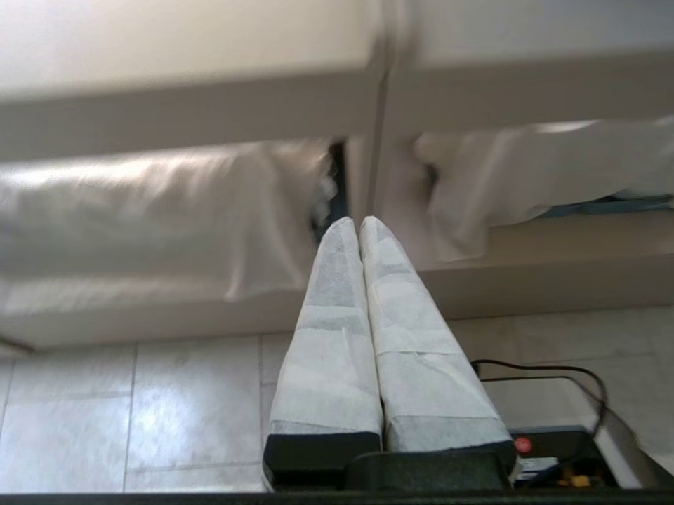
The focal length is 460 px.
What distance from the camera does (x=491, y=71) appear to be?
0.38 meters

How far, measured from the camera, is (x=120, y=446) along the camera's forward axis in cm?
108.3

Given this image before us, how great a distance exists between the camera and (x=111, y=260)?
78.8 cm

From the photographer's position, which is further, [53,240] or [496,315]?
[496,315]

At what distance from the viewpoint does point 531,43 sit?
1.195 ft

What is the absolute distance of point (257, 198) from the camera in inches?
27.54

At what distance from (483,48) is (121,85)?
0.926 feet

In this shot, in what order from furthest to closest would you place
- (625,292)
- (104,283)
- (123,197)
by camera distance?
(625,292), (104,283), (123,197)

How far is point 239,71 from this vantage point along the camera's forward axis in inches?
13.80

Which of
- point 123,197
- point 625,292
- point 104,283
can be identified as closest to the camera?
point 123,197

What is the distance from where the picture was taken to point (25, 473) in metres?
1.06

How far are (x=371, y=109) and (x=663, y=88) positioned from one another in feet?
0.85

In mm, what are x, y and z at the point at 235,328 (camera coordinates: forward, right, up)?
(1090, -244, -183)

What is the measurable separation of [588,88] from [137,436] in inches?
45.20

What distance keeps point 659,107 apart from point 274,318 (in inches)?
31.12

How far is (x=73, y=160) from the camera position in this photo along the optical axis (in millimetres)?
439

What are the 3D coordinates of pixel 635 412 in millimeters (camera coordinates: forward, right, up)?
(1112, 712, -385)

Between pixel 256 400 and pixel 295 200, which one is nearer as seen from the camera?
pixel 295 200

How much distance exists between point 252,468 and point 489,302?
670mm

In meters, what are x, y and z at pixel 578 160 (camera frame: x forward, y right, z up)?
(0.697, 0.360, 0.137)

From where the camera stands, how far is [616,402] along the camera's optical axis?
112.4 cm

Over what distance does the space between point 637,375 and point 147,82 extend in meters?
1.27

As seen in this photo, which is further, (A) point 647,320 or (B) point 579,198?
(A) point 647,320
